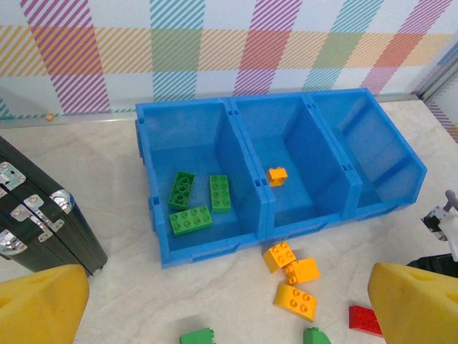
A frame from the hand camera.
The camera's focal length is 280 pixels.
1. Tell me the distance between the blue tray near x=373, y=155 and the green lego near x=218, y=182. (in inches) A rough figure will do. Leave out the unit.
13
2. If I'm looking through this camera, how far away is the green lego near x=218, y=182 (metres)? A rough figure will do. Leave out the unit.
0.49
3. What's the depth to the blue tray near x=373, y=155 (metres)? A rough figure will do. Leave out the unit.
0.57
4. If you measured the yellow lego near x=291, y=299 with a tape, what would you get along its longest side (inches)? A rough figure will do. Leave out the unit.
2
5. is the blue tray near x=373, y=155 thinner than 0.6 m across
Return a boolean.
True
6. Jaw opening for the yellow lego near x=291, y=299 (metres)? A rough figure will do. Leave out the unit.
0.03
